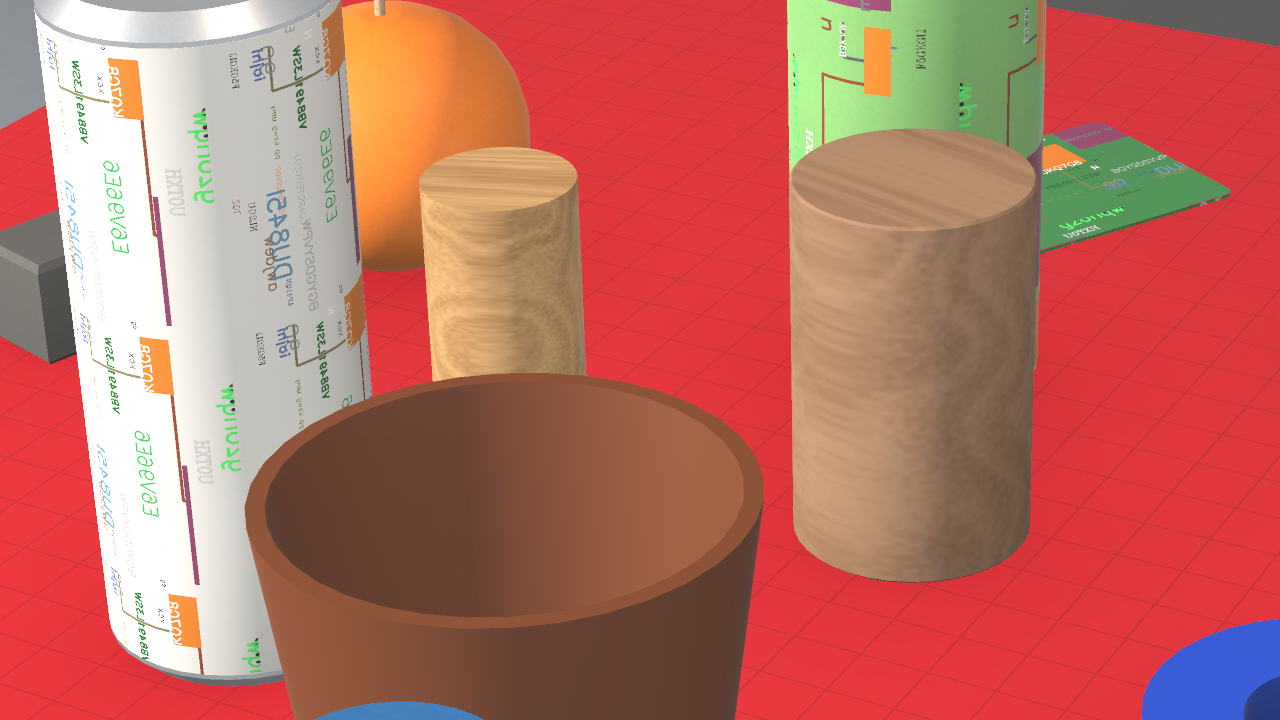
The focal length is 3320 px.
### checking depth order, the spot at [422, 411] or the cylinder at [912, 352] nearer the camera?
It's the spot at [422, 411].

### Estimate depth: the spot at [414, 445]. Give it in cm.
That's 53 centimetres.

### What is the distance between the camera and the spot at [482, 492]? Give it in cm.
Estimated at 53 centimetres.

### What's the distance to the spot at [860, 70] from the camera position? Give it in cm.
66 centimetres from the camera.

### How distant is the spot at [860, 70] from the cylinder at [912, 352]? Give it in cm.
The distance is about 7 centimetres.

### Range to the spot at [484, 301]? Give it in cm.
Around 61 centimetres.

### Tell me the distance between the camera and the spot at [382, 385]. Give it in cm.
It's roughly 73 centimetres from the lens.

